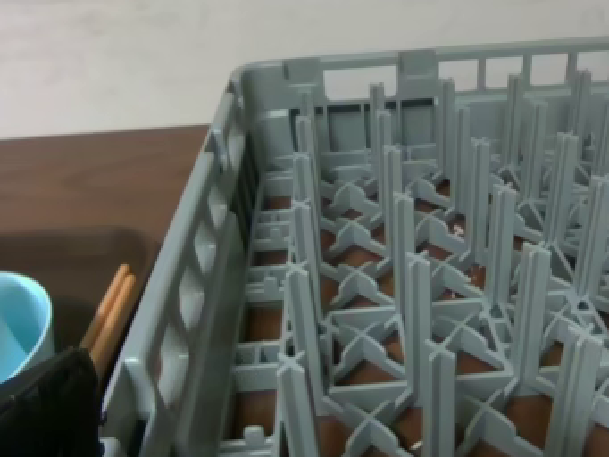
Please say if the brown tray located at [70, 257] is on the left or right of the tool. left
Work out how far the gripper fingertips are from the grey rack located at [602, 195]. Measure in centimetres. Just the number. 24.7
How far ahead of your fingertips is the brown tray, counting only the way the gripper faces, in centimetres? Just the number. 28.2
